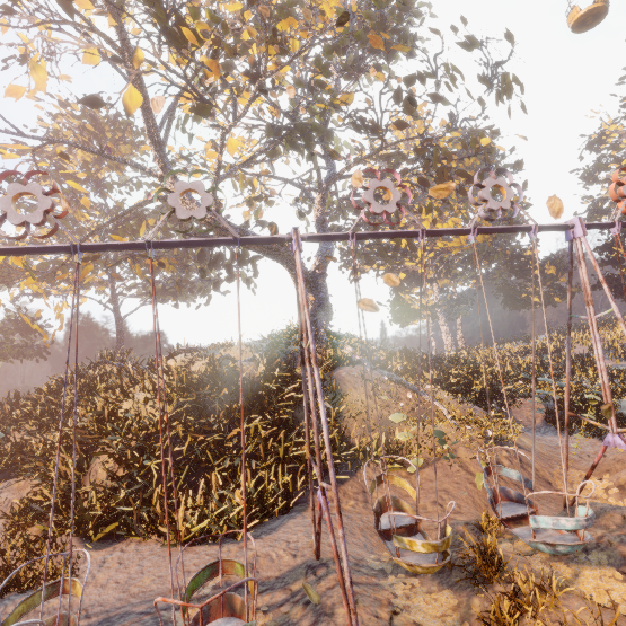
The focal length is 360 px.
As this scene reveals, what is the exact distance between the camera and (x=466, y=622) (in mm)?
5723

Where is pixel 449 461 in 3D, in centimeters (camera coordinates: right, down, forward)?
(398, 435, 1049)

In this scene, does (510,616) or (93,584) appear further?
(93,584)

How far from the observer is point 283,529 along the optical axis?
844cm

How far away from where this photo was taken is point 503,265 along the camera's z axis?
162 ft

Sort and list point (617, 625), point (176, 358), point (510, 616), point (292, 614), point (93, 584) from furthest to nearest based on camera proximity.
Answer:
point (176, 358), point (93, 584), point (292, 614), point (510, 616), point (617, 625)

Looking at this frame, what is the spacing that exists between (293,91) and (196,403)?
9.26 meters

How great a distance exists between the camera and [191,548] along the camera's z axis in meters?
8.03

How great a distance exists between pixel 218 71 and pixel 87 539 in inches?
595

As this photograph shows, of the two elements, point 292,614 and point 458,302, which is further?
point 458,302

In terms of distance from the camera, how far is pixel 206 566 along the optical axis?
19.1 ft

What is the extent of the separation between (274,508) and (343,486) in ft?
7.29

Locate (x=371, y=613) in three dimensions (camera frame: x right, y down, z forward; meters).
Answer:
(0.92, 4.69, 5.58)

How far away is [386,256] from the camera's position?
4190cm

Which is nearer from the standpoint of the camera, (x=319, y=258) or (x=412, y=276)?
(x=319, y=258)

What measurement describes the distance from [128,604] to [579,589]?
7951 millimetres

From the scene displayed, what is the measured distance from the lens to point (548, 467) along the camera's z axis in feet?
36.2

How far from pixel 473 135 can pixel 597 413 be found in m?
14.5

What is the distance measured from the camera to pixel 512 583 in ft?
18.3

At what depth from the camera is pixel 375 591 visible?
6.28 meters

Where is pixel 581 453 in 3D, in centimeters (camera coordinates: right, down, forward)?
(943, 496, 1263)

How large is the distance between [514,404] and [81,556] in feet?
61.5

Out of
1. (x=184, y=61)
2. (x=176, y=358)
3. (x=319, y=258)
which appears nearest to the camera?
(x=184, y=61)
